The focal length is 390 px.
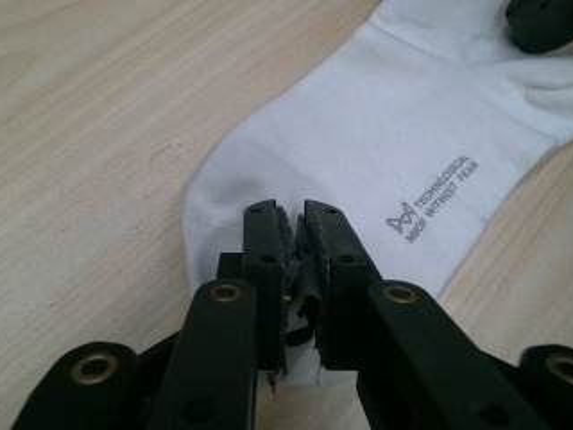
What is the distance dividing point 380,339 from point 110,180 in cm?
9.2

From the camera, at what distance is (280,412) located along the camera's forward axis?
0.095 metres

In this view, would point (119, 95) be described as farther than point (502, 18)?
No

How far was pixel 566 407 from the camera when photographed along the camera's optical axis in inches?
2.06

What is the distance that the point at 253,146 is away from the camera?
0.115 m

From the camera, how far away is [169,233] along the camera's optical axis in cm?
11.2

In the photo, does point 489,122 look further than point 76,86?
Yes

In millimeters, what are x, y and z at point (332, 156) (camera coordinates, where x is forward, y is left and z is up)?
(134, -15, 20)

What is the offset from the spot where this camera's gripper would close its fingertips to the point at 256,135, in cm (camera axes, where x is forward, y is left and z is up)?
(1.1, 1.1, 3.2)

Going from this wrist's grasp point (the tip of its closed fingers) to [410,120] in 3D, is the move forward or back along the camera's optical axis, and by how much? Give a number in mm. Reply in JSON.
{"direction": "forward", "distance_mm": 34}

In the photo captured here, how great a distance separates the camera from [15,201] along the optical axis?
108 millimetres

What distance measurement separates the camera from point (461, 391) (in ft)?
0.166

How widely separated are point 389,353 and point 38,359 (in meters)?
0.087

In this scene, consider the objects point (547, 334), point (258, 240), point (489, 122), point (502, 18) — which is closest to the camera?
point (258, 240)

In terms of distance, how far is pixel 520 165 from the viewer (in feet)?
0.487

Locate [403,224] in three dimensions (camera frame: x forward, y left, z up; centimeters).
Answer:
(13.0, -3.8, -0.3)

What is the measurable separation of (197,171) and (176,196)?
0.033ft

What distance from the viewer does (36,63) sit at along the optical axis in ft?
0.416

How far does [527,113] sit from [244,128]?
11.3 centimetres

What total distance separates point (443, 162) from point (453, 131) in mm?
15

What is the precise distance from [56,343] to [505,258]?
0.137 m

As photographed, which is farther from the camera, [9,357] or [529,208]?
[529,208]

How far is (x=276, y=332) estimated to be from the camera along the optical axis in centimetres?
7.5

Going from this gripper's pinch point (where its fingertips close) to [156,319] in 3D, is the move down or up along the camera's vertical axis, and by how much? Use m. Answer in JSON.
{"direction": "down", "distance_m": 0.022}

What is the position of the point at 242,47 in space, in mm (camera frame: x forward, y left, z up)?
(147, 17, 64)

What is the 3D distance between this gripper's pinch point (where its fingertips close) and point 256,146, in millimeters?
29

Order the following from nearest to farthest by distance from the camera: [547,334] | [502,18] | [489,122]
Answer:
[547,334] → [489,122] → [502,18]
